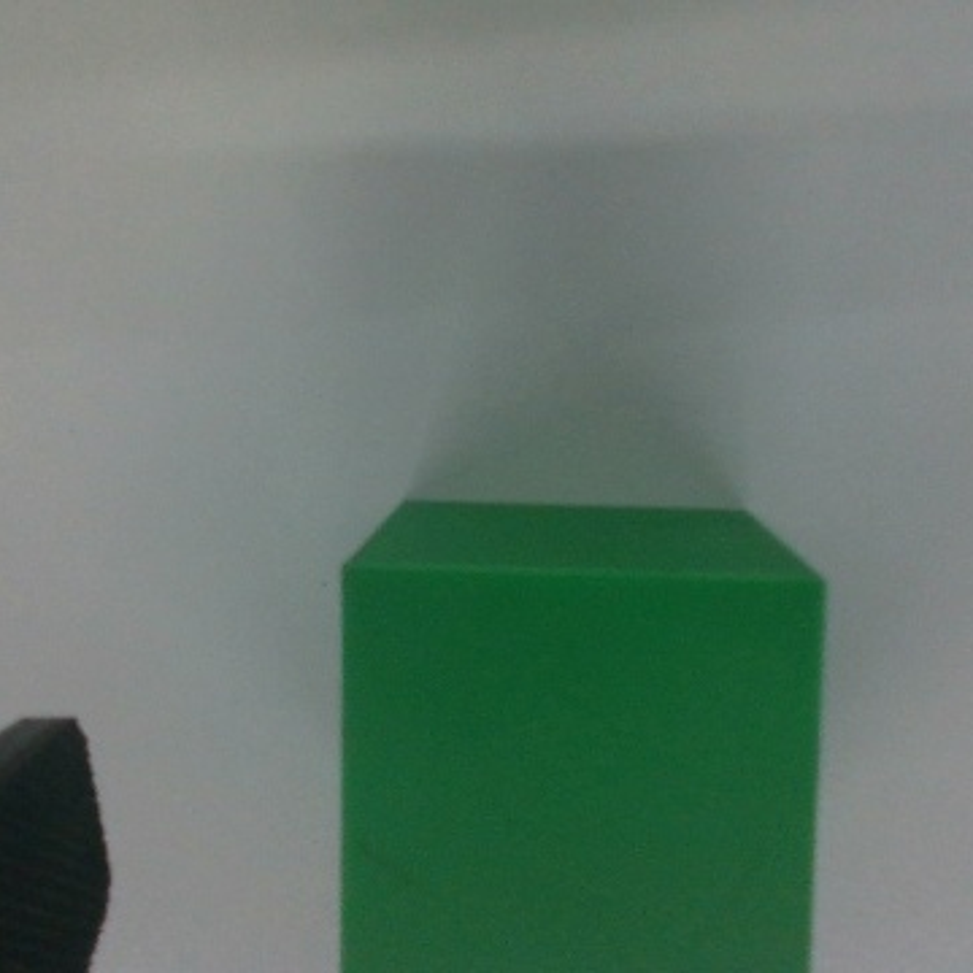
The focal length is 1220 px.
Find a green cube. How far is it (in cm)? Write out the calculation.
Location: (585, 639)
Edges: (345, 737), (818, 741)
Size in pixels = √((818 − 345)² + (741 − 737)²) = 473 px
Real size ≈ 5.2 cm
Depth = focal length × real size / size in pixels = 1220 × 5.2 / 473 = 13.4 cm
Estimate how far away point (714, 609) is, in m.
0.13
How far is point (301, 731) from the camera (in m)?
0.18
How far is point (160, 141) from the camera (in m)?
0.17
